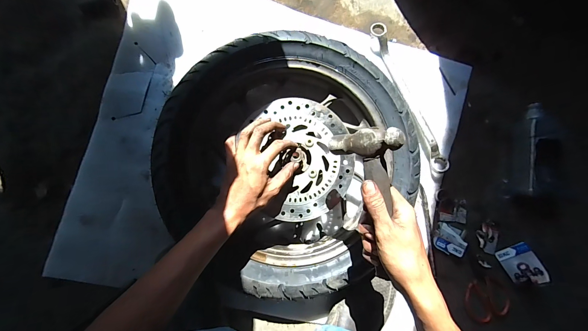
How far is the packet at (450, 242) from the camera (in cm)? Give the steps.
Edge pixels: (434, 231), (467, 245)
True span parallel to the image plane: about 8.3 cm
Span in the image = sqrt((467 - 434)^2 + (245 - 231)^2) = 36 px
Focal length: about 270 px
Distance from the camera = focal length * true span / span in the image = 270 * 8.3 / 36 = 62.2 cm
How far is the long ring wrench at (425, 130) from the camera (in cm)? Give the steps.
Edge pixels: (374, 22), (443, 172)
True span parallel to the image plane: about 37.1 cm
Span in the image = sqrt((443 - 374)^2 + (172 - 22)^2) = 165 px
Distance from the camera = focal length * true span / span in the image = 270 * 37.1 / 165 = 60.7 cm
